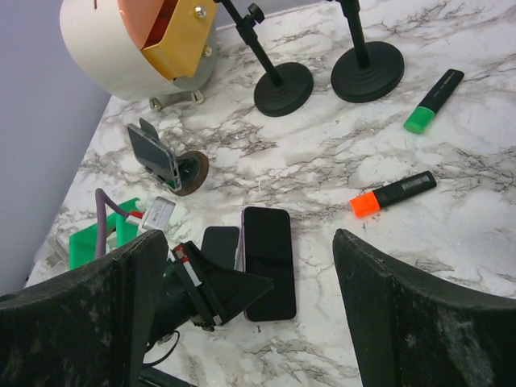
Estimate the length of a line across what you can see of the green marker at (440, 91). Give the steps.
Actual span ≈ 10.7 cm
Edge pixels: (411, 130), (456, 70)
Span in pixels = √((456 − 411)² + (130 − 70)²) = 75 px
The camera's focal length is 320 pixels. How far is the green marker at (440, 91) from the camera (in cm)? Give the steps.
Depth = focal length × actual span / span in pixels = 320 × 10.7 / 75 = 45.7 cm
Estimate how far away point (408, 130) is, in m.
0.439
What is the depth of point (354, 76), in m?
0.496
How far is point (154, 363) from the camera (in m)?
0.466
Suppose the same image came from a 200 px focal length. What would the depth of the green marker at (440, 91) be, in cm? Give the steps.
Depth = focal length × actual span / span in pixels = 200 × 10.7 / 75 = 28.5 cm
